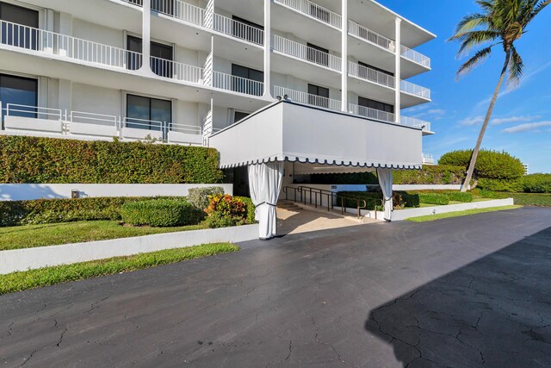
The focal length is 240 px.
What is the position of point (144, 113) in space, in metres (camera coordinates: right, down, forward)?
(-7.12, -3.83, 13.12)

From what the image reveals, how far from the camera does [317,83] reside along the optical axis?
18.6 m

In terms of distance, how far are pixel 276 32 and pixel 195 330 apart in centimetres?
1851

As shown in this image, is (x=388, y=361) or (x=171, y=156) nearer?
(x=388, y=361)

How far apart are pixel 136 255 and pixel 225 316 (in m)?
3.90

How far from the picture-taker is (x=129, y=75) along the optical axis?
11.1 m

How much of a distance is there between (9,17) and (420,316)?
17954mm

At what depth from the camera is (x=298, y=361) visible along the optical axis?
265 cm

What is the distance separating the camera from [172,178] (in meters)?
10.6

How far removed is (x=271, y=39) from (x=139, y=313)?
16847mm

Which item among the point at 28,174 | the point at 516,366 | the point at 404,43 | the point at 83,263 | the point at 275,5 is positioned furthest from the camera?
the point at 404,43

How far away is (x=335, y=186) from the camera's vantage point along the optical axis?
14805 mm

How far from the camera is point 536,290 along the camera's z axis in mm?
4512

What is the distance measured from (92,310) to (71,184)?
22.9 ft

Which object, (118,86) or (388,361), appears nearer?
(388,361)

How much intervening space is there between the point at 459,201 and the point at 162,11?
907 inches

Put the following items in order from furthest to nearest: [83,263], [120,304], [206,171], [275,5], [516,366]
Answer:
[275,5] → [206,171] → [83,263] → [120,304] → [516,366]

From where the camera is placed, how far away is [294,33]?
1708cm

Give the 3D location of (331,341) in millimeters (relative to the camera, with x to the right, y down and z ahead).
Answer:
(697, 1948, 2988)

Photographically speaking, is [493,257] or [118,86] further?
[118,86]

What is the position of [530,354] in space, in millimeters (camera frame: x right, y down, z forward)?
(2902, 1938, 2748)

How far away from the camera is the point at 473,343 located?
9.70 ft

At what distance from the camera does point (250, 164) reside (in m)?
8.73
